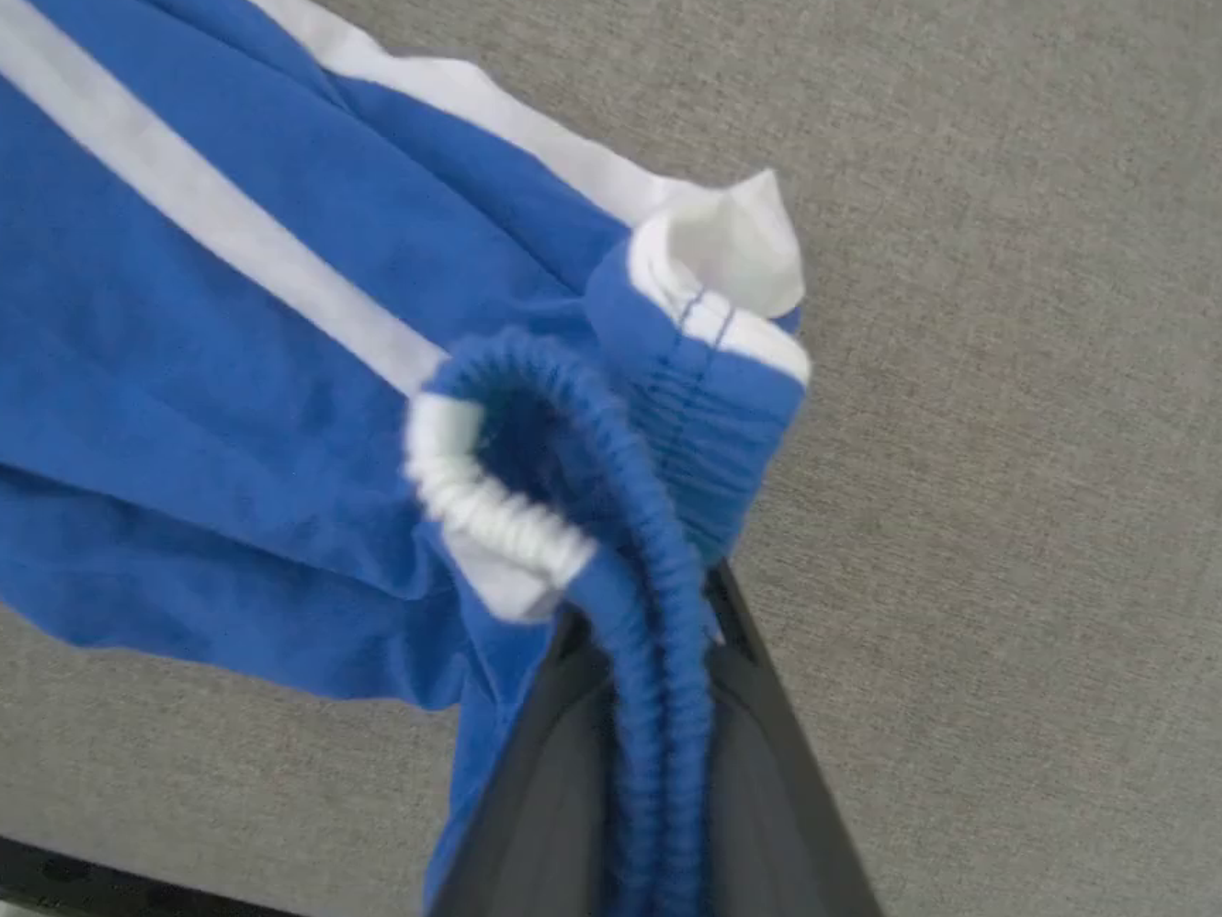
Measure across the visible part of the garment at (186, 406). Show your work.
Physical span ≈ 14.9 cm
Opposite edges: (45, 629), (409, 58)
Span in pixels = √((409 − 45)² + (629 − 58)²) = 677 px
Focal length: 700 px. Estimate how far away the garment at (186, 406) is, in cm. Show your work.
Depth = focal length × physical span ÷ span in pixels = 700 × 14.9 ÷ 677 = 15.4 cm
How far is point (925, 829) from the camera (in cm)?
21.1
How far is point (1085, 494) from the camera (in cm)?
20.7
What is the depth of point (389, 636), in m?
0.162
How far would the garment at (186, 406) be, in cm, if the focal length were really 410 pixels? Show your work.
Depth = focal length × physical span ÷ span in pixels = 410 × 14.9 ÷ 677 = 9.0 cm
